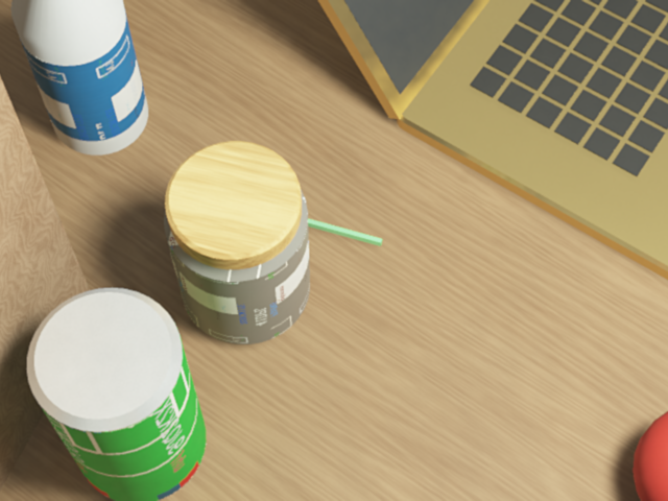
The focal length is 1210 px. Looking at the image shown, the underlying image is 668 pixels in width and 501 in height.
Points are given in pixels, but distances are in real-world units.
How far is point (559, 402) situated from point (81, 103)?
301 millimetres

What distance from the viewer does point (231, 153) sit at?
1.913ft

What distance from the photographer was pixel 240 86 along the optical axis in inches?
28.58

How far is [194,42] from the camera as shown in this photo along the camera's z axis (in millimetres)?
740

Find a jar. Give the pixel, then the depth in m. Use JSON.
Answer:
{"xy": [239, 241], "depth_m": 0.562}

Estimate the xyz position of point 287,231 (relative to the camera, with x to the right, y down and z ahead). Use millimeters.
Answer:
(-22, -9, 566)

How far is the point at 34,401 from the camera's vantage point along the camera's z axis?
61.5 cm

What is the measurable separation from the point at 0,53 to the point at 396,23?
24.2 centimetres

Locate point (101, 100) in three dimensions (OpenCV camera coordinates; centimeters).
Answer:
(-12.6, -8.1, 65.8)

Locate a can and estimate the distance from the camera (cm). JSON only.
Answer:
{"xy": [119, 392], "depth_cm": 50.9}

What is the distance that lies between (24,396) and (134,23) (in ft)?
0.85

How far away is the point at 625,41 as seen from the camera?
2.381 ft

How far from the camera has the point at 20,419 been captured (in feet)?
1.99

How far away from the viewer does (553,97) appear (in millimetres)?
707

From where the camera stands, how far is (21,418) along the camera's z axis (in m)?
0.61
